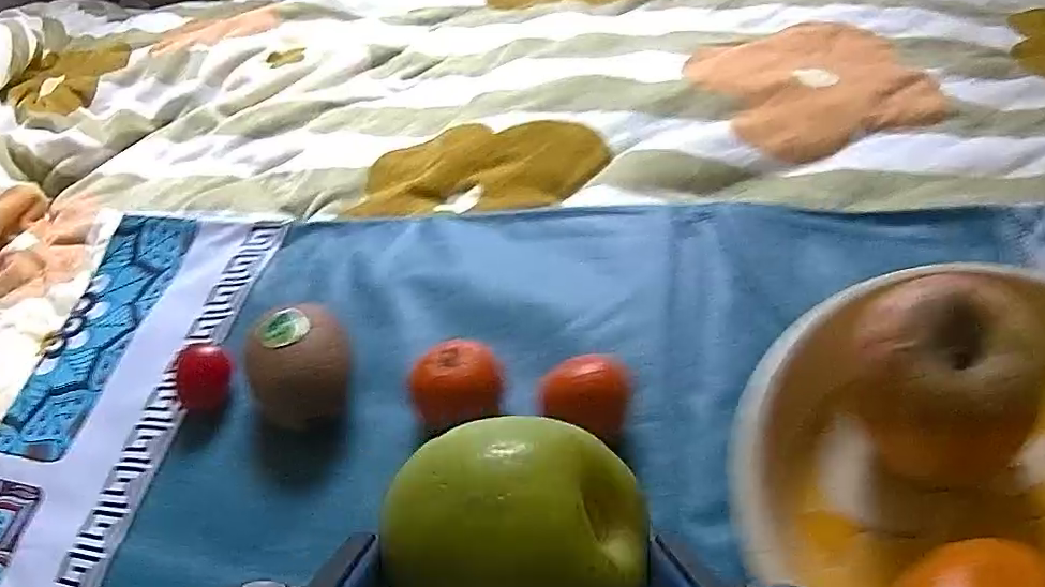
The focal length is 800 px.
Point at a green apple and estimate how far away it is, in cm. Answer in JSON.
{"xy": [516, 545], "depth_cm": 12.0}
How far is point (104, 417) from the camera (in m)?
0.38
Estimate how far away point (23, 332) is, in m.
0.79
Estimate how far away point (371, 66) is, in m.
1.03
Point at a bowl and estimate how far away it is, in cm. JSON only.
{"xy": [757, 390], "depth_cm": 26.9}
